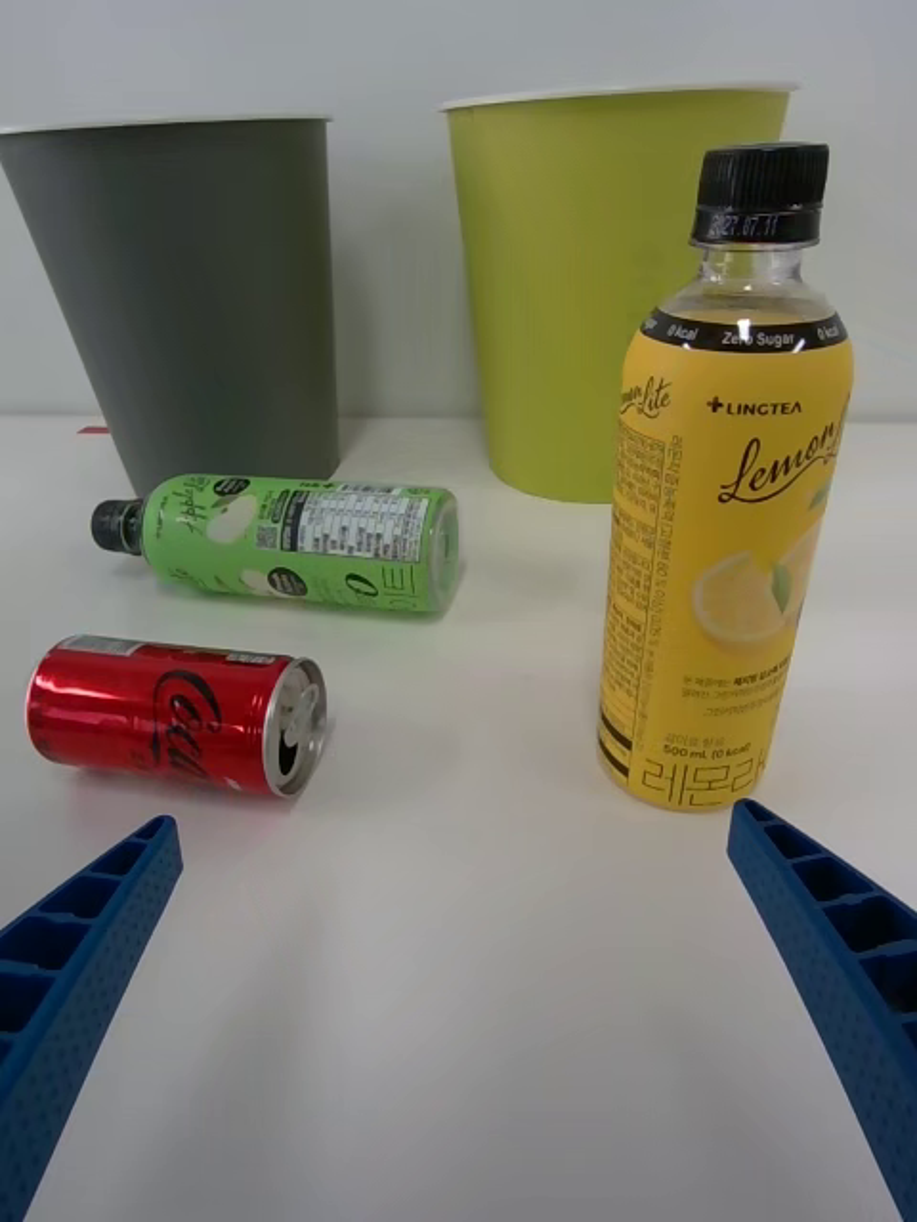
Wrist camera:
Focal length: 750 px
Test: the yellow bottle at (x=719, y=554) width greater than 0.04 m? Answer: Yes.
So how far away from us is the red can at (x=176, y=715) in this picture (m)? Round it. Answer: It's about 0.27 m away.
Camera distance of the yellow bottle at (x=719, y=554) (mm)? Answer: It's roughly 214 mm from the lens.
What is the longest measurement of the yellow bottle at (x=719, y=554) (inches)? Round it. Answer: About 8 in.
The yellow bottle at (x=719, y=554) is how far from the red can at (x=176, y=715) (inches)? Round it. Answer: approx 8 in
